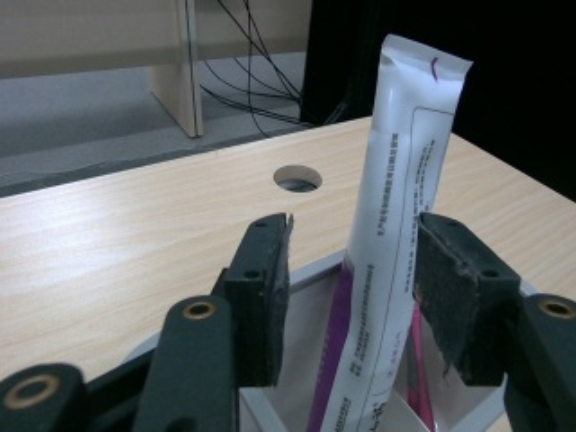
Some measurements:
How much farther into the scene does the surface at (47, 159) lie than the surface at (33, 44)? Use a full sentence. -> The camera's distance to the surface at (47, 159) is greater than its distance to the surface at (33, 44) by 0.26m.
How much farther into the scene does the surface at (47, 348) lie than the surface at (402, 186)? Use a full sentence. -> The camera's distance to the surface at (47, 348) is greater than its distance to the surface at (402, 186) by 0.14m.
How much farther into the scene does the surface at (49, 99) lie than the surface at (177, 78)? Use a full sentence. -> The camera's distance to the surface at (49, 99) is greater than its distance to the surface at (177, 78) by 0.25m.
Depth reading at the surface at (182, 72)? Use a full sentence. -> Relative to the camera, the surface at (182, 72) sits at a depth of 1.52m.
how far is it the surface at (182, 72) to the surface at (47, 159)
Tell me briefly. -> Straight-line distance, the surface at (182, 72) to the surface at (47, 159): 0.58m.
